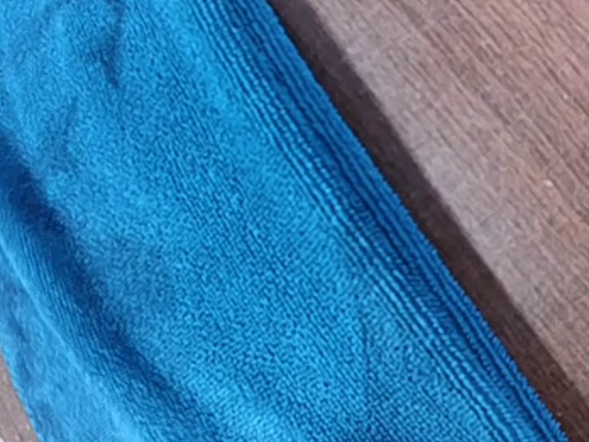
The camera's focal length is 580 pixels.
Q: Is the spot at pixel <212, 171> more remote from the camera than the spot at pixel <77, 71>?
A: No.
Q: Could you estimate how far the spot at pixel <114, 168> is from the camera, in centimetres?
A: 13.8cm.
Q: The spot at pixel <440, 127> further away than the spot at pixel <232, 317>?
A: No.
